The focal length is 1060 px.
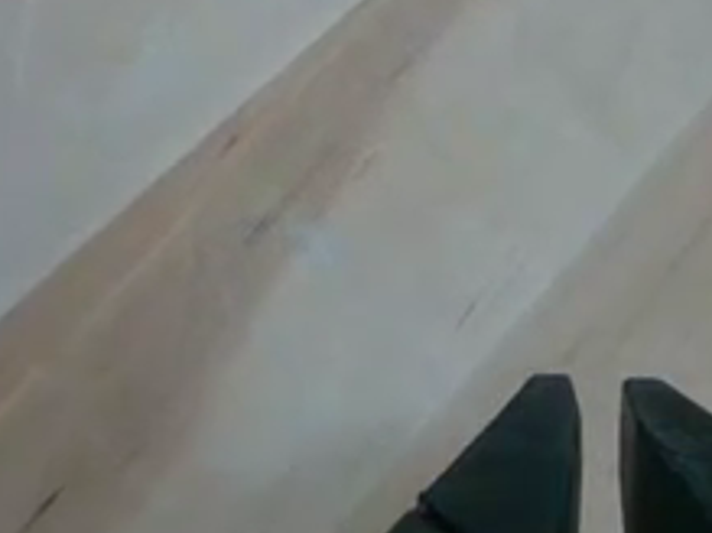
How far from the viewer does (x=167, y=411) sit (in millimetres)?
131

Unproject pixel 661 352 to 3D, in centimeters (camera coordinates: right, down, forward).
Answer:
(4.4, 1.2, 14.6)

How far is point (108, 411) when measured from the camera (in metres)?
0.129

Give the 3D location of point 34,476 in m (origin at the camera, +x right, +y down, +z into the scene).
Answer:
(-0.036, 0.024, 0.126)

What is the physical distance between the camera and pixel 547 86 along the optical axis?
0.489 ft

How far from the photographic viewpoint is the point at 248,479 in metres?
0.131

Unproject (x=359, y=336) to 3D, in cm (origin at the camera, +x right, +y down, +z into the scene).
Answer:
(0.1, 0.9, 13.7)

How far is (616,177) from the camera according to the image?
14.9 centimetres

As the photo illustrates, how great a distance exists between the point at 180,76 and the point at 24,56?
0.060ft

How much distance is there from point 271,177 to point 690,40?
0.069 m

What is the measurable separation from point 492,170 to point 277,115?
0.030m

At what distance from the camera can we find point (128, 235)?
0.436ft

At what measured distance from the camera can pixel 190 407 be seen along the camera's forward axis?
0.431 feet

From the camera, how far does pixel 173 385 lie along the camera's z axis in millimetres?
131

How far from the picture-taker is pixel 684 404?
0.095 meters

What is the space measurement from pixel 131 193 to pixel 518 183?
0.051m

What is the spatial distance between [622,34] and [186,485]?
8.9 cm
